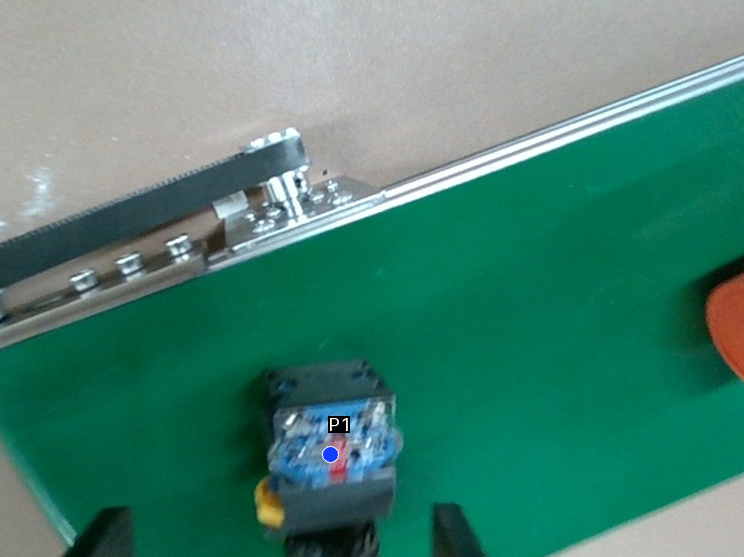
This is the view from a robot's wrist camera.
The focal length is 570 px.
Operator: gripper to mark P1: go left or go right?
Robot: right
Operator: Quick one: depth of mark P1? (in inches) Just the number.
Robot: 6.1
